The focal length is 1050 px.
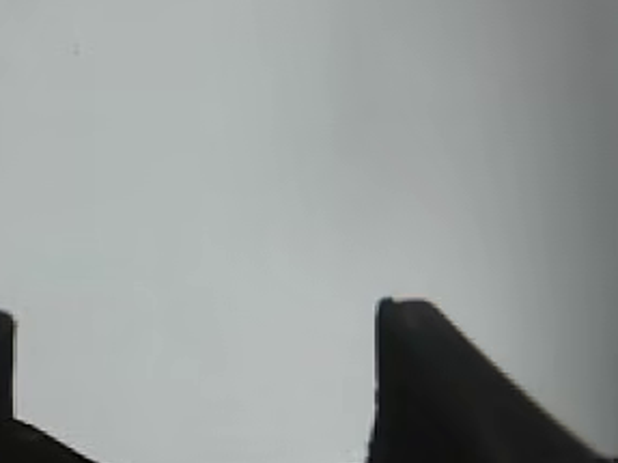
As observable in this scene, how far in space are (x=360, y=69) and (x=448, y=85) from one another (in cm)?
2.9

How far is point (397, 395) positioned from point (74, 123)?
28.3cm

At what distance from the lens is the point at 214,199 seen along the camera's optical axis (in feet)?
1.196

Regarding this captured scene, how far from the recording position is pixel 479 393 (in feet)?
0.323

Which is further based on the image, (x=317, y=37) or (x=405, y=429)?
(x=317, y=37)

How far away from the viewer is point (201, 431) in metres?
0.371

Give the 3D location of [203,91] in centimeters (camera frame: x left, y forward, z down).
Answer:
(3.6, 36.3, -4.9)

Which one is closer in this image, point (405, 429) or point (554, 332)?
point (405, 429)

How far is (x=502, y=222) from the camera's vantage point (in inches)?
13.90

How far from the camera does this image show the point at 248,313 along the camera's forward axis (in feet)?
1.201

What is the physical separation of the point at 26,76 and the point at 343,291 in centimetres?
13.6

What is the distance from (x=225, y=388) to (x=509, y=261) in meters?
0.105

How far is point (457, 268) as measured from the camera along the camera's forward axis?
14.02 inches

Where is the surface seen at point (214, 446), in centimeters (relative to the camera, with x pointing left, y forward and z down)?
(3.3, 37.1, 7.5)

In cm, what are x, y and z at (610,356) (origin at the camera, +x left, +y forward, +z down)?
(-9.5, 35.2, 3.9)

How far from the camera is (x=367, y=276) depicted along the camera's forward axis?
0.360 meters

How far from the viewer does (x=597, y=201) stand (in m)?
0.349

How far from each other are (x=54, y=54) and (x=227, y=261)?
0.317 ft

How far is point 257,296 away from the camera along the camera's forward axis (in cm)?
36.5

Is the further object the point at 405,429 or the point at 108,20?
the point at 108,20

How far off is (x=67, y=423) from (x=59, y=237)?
66mm
